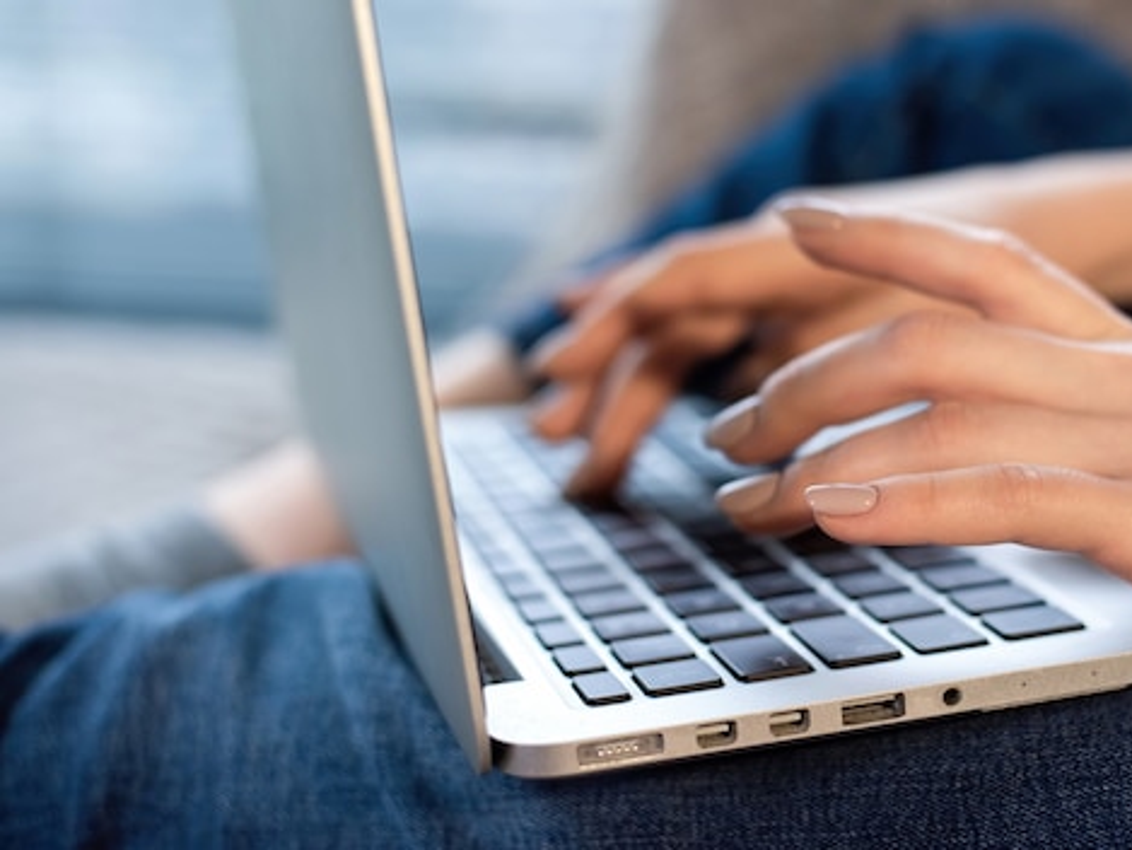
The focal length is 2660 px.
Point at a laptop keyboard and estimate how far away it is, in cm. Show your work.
Location: (708, 575)
Endpoints: (462, 522), (1075, 629)
Apparent size = sqrt((1075 - 462)^2 + (629 - 522)^2) = 622 px
True size: about 14.5 cm
Distance = focal length * true size / apparent size = 2660 * 14.5 / 622 = 62.0 cm
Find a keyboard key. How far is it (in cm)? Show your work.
Location: (845, 641)
Endpoints: (792, 629), (901, 655)
Apparent size = sqrt((901 - 792)^2 + (655 - 629)^2) = 112 px
True size: about 2.4 cm
Distance = focal length * true size / apparent size = 2660 * 2.4 / 112 = 57.0 cm
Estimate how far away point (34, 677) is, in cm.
64.9
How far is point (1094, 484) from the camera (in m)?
0.570
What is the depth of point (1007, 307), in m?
0.619
